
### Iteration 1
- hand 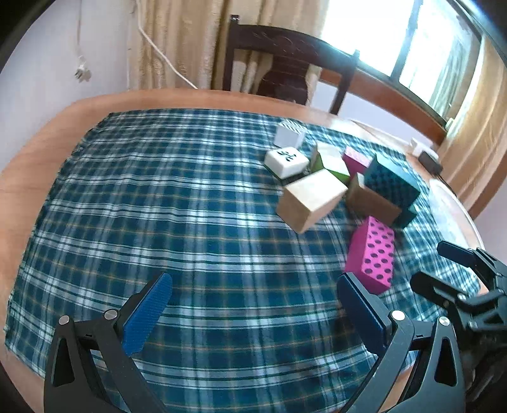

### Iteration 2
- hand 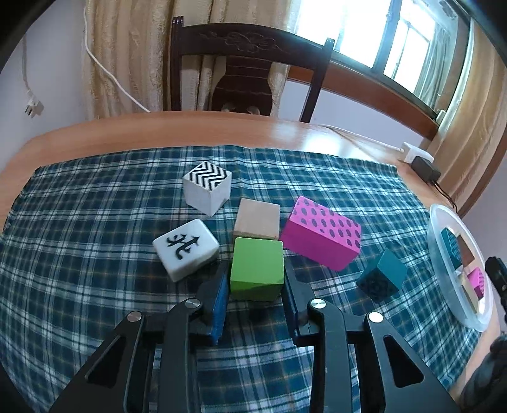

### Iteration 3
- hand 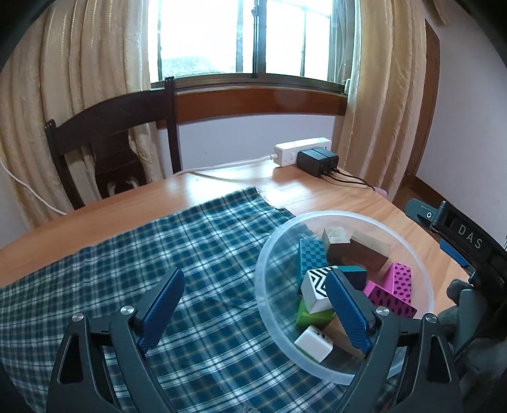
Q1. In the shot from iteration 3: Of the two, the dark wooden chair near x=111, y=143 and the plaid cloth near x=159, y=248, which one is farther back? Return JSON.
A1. {"result": "dark wooden chair"}

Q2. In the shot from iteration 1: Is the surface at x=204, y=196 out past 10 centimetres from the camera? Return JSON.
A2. {"result": true}

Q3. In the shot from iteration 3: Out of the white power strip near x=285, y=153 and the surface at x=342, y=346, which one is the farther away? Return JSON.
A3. {"result": "white power strip near x=285, y=153"}

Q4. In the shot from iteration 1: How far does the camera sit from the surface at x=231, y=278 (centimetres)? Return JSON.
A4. {"result_cm": 12.2}

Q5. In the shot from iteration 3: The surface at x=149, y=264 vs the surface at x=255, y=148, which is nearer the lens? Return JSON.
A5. {"result": "surface at x=149, y=264"}

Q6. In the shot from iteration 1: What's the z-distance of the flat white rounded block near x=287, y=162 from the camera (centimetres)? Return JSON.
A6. {"result_cm": 18.8}

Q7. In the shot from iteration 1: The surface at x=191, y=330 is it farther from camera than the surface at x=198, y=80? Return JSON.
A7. {"result": false}

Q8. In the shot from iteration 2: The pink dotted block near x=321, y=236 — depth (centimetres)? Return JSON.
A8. {"result_cm": 13.2}

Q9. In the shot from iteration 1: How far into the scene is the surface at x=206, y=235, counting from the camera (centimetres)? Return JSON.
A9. {"result_cm": 14.0}

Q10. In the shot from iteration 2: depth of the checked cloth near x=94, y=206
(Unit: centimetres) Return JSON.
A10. {"result_cm": 14.5}

